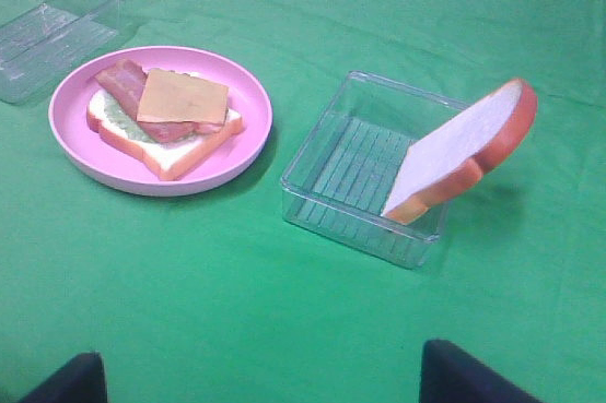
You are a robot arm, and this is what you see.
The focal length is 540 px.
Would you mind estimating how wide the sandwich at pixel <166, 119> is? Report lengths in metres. 0.133 m
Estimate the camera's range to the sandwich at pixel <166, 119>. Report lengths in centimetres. 49.7 cm
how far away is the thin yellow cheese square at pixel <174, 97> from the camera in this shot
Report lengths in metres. 0.519 m
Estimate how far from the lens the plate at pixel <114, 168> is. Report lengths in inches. 19.3 in
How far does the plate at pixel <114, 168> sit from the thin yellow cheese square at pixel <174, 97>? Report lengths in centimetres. 9.2 cm
